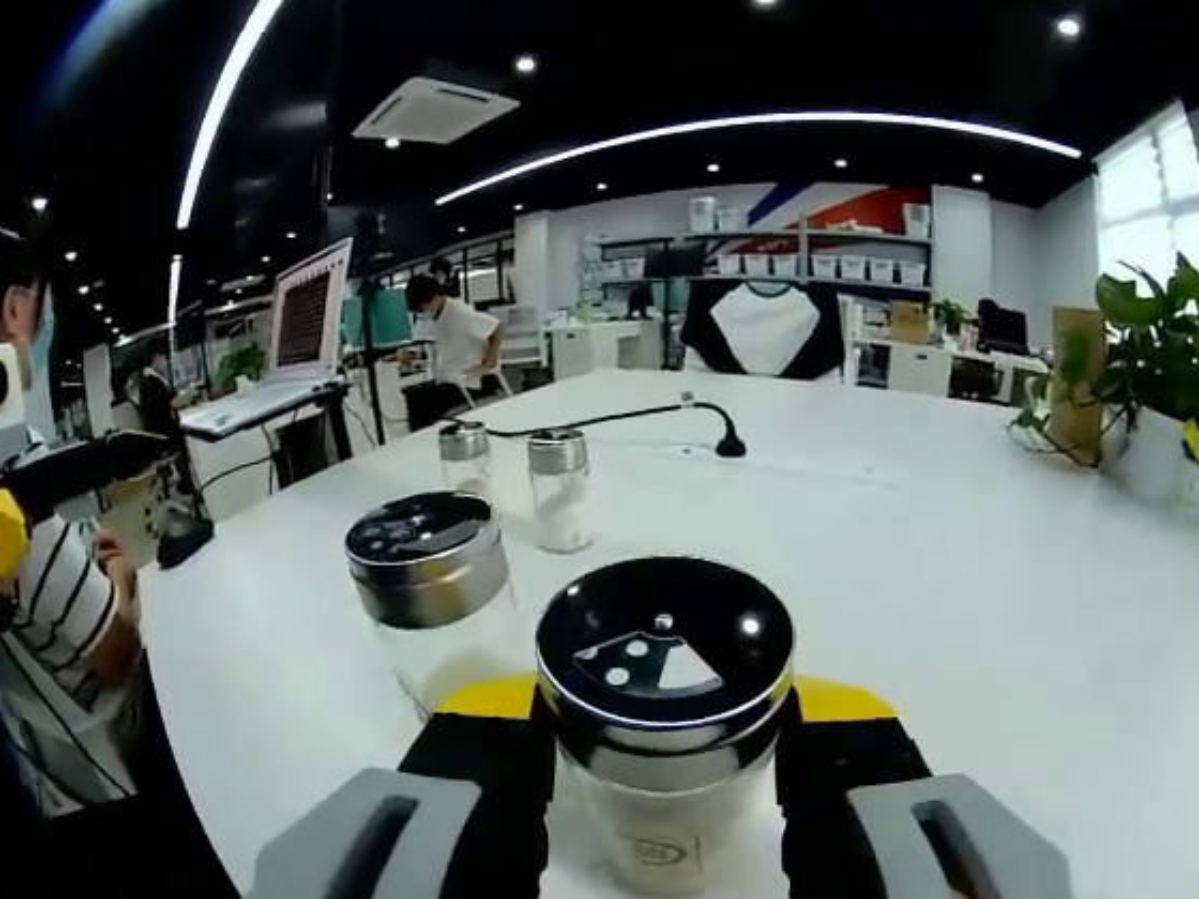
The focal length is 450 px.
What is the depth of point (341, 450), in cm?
75.1
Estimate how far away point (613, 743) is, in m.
0.069
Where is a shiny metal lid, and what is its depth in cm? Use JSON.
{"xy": [557, 450], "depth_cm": 31.4}
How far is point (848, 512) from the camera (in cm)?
39.3
